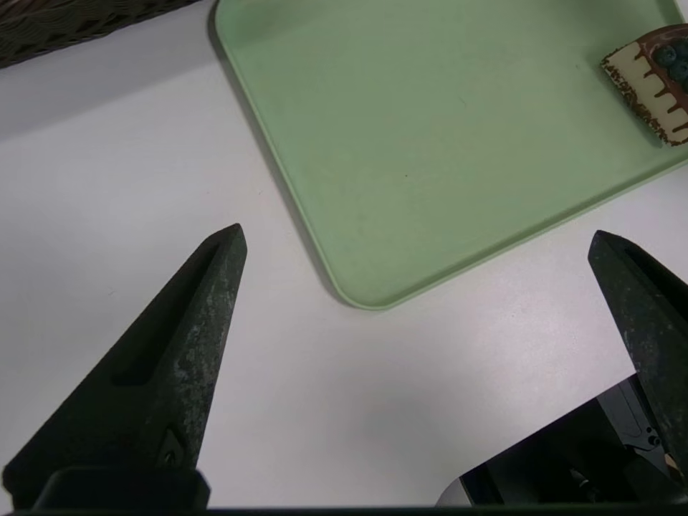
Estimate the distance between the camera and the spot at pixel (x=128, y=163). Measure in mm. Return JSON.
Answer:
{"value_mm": 348}
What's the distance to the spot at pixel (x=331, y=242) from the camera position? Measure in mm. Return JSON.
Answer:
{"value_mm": 354}
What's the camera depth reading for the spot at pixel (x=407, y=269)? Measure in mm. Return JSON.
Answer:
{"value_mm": 357}
